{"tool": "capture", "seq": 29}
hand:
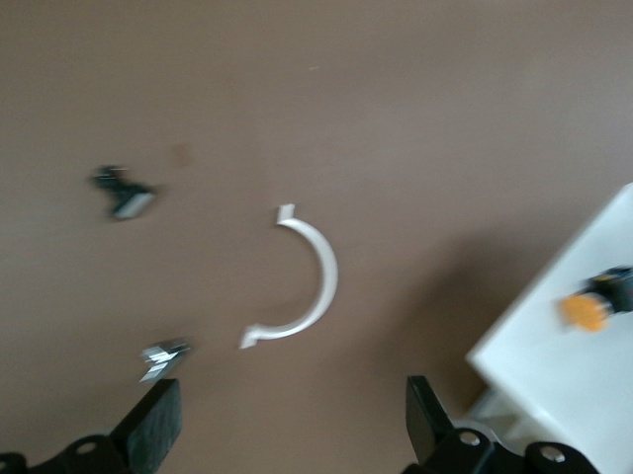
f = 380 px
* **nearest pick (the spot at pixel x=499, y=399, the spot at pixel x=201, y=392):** The spot at pixel x=201, y=392
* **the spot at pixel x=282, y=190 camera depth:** 0.517 m
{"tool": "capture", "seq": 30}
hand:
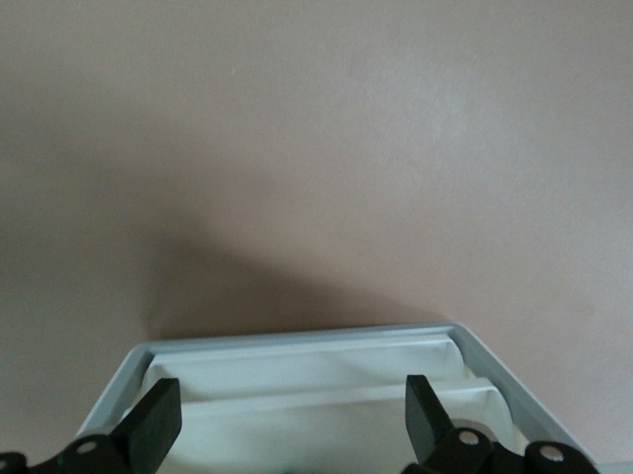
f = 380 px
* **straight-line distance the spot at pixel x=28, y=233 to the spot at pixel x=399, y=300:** 0.300 m
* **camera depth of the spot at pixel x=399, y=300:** 0.335 m
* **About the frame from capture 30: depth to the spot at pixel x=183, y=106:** 0.270 m
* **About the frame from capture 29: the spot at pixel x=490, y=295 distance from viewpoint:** 0.596 m
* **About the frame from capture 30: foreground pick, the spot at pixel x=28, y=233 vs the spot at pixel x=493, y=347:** The spot at pixel x=28, y=233
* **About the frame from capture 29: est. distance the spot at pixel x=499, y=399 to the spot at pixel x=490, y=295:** 0.158 m
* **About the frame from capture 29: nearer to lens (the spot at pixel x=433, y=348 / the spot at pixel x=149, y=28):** The spot at pixel x=149, y=28
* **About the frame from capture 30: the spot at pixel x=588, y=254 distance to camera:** 0.338 m
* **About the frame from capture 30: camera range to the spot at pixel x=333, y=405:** 0.251 m
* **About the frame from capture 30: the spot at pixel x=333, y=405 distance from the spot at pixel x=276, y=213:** 0.145 m
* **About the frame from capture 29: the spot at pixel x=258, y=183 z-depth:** 0.510 m
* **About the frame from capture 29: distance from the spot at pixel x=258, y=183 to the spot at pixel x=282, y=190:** 0.033 m
